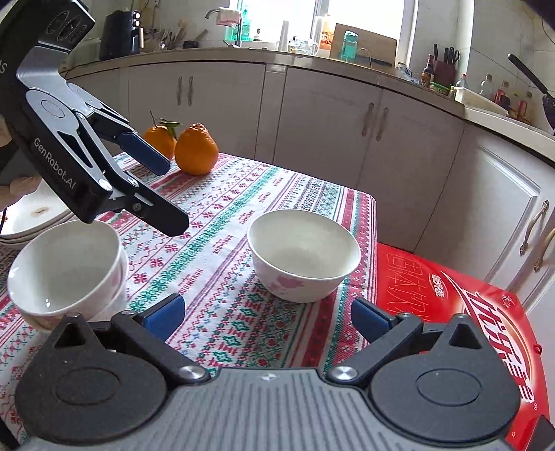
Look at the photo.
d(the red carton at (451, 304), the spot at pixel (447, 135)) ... 86.4 centimeters
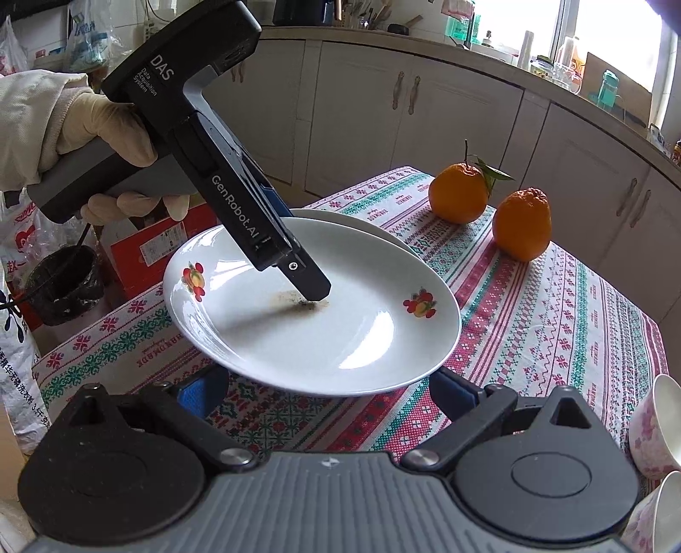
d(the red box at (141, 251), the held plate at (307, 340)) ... 68.1 centimeters
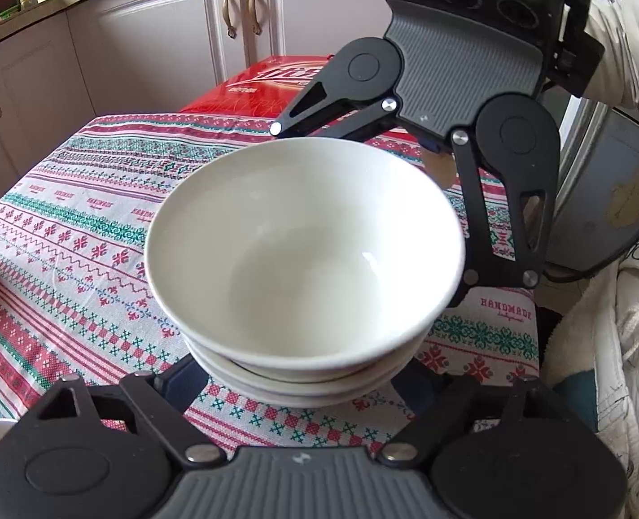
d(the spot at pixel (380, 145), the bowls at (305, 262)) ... 21.5 centimeters
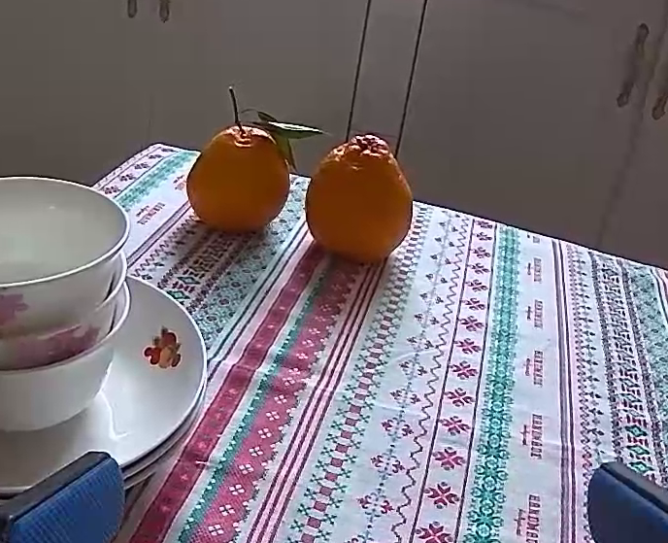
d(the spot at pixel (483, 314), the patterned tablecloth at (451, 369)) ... 7.9 centimeters
